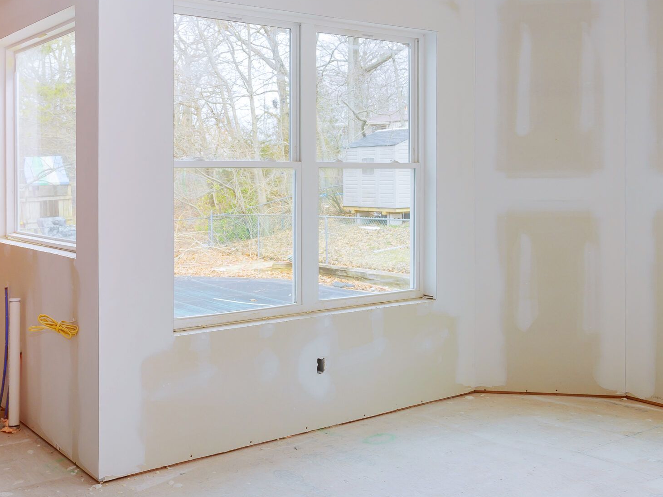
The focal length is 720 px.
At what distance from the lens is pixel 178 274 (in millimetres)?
3634

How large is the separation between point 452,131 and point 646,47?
4.18 ft

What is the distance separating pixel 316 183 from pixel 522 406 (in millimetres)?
1879

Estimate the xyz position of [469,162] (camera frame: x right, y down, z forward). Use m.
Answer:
(0.87, -0.56, 4.70)

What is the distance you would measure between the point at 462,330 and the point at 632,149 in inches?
61.2

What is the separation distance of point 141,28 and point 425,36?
1.95 metres

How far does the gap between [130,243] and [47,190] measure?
1.09 m

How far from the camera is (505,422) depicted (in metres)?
4.27

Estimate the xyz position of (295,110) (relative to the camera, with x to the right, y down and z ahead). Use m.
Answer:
(-0.21, -0.78, 4.03)

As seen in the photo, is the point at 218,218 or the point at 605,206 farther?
the point at 605,206

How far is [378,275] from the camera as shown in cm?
444

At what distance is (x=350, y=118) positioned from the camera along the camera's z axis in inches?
169

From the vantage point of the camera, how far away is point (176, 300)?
142 inches

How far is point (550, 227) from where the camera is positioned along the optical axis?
4735 mm

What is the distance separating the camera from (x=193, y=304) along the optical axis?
367cm

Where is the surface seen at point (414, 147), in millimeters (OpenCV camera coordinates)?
(518, -635, 4576)

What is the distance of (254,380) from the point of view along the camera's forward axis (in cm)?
377

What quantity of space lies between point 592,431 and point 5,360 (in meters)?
3.40

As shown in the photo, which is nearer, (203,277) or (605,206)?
(203,277)

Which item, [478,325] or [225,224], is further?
[478,325]

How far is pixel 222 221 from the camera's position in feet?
12.4
